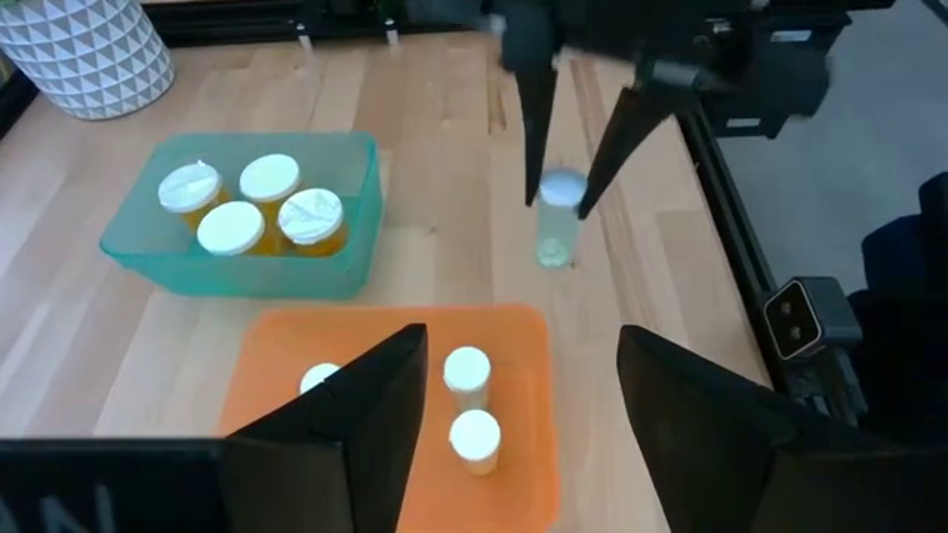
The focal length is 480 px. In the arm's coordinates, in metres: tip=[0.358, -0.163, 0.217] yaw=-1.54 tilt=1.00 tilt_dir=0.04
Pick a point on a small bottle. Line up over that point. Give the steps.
Small bottle: pixel (559, 219)
Going straight down, the gripper lands at: (500, 529)
Offset right in the image: about 0.037 m
Offset up in the image: about 0.149 m
Image right, in the arm's axes = (cos(yaw), sin(yaw)) = (cos(-1.54), sin(-1.54)) = (0.031, -1.000)
Image up, in the arm's axes = (-sin(yaw), cos(yaw)) = (1.000, 0.031)
Move = offset right * image right + offset up * image up = 0.037 * (0.031, -1.000) + 0.149 * (1.000, 0.031) = (0.150, -0.032) m
Goal = tip + move = (0.358, -0.163) + (0.150, -0.032) = (0.508, -0.195) m
Length of the move = sqrt(0.150^2 + (-0.032)^2) = 0.153 m
Lined up to begin with (within 0.02 m)? 0.153 >= 0.02, so no
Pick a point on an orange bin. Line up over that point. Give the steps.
Orange bin: pixel (282, 356)
Going straight down, the gripper lands at: (500, 529)
Offset right in the image: about -0.148 m
Offset up in the image: about 0.103 m
Image right, in the arm's axes = (cos(yaw), sin(yaw)) = (cos(-1.54), sin(-1.54)) = (0.031, -1.000)
Image up, in the arm's axes = (-sin(yaw), cos(yaw)) = (1.000, 0.031)
Move = offset right * image right + offset up * image up = -0.148 * (0.031, -1.000) + 0.103 * (1.000, 0.031) = (0.098, 0.151) m
Goal = tip + move = (0.358, -0.163) + (0.098, 0.151) = (0.456, -0.012) m
Length of the move = sqrt(0.098^2 + 0.151^2) = 0.180 m
Lined up to begin with (within 0.02 m)? 0.180 >= 0.02, so no
